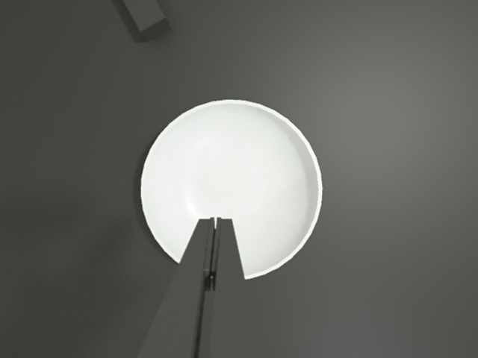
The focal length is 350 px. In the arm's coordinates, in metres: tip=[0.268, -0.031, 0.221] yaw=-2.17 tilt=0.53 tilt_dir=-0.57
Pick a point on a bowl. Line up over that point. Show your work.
Bowl: at (234, 181)
Where the gripper would land: (235, 185)
Error right in the picture ≈ -0.001 m
Error up in the picture ≈ 0.003 m
Picture right, in the arm's axes = (cos(yaw), sin(yaw)) = (cos(-2.17), sin(-2.17)) = (-0.564, -0.826)
Picture up, in the arm's axes = (-sin(yaw), cos(yaw)) = (0.826, -0.564)
Move = error right × picture right + error up × picture up = -0.001 × (-0.564, -0.826) + 0.003 × (0.826, -0.564) = (0.003, -0.001) m
Goal = tip + move = (0.268, -0.031) + (0.003, -0.001) = (0.271, -0.032) m
Distance to move = √(0.003² + (-0.001)²) = 0.003 m
Lined up to begin with (within 0.02 m)? 0.003 < 0.02, so yes
